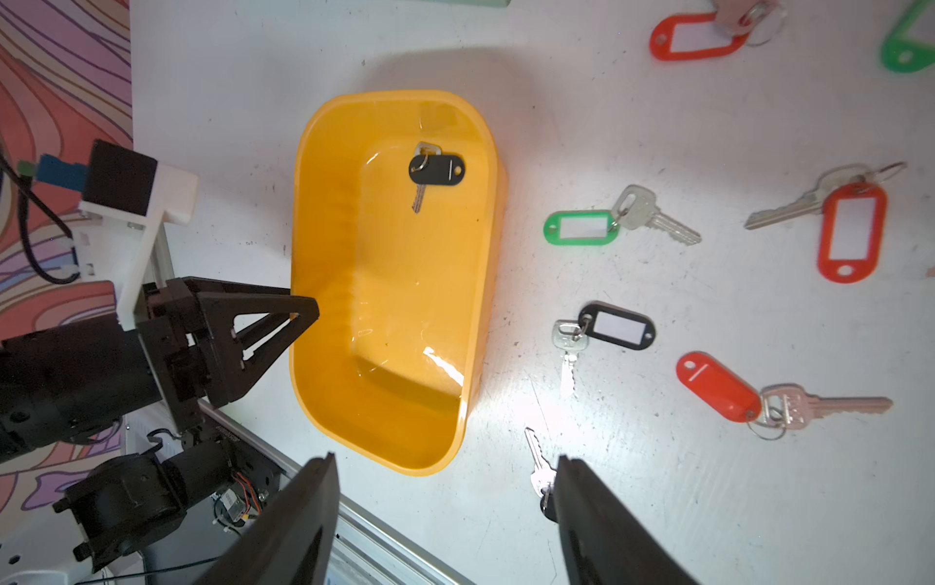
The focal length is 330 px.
How far apart are the jaw tips and the black oval plastic tag seen at column 608, row 323? No need to be exact. Don't use digits.
Answer: Seven inches
Which one is closer to the fingertips here, the shallow yellow plastic storage tray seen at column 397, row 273 or the green-tagged key seen at column 572, row 228?
Answer: The green-tagged key
How far must the end effector move forward until its tips are level with the red-tagged key seen at column 706, row 376? No need to be exact. Don't use digits.
Answer: Four inches
Estimate how far the red-tagged key seen at column 706, row 376 sits to the left or right of the gripper tips. No need to be exact. Don't use digits.
Answer: Right six inches
